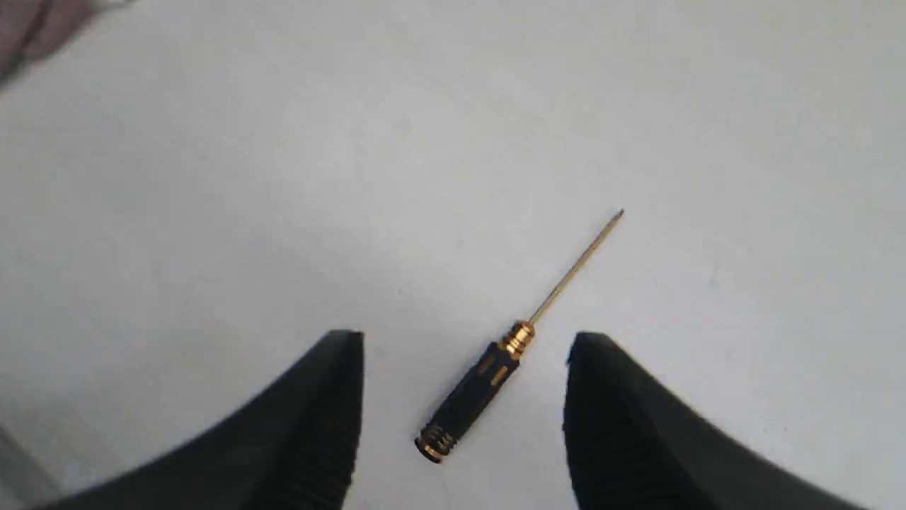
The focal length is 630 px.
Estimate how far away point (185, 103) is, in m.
0.401
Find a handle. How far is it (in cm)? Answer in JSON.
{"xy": [473, 397], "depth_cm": 33.7}
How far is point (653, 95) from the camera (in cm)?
37.7
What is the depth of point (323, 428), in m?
0.091
